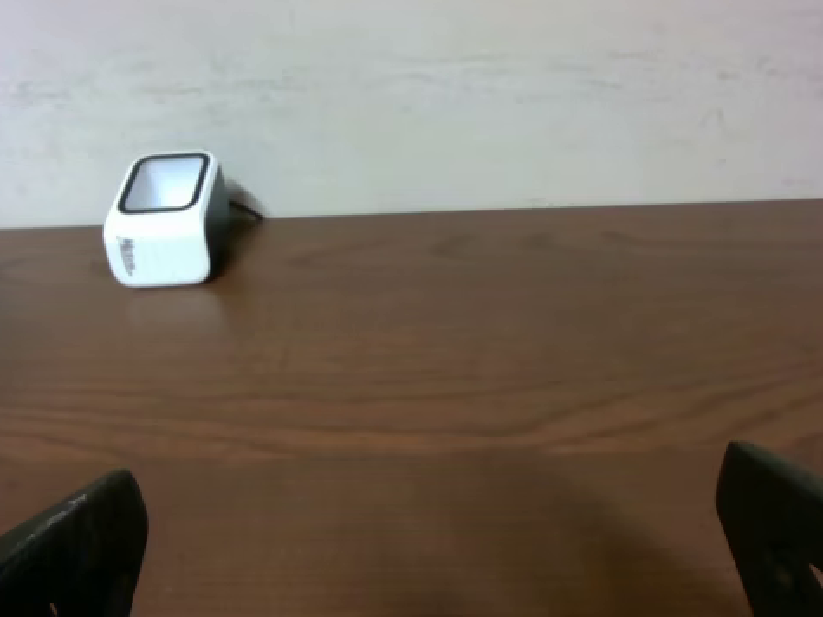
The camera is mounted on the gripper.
Query: Jaw opening for the white barcode scanner seen at x=165, y=234? Use centimeters. A rough figure will do.
Result: roughly 10 cm
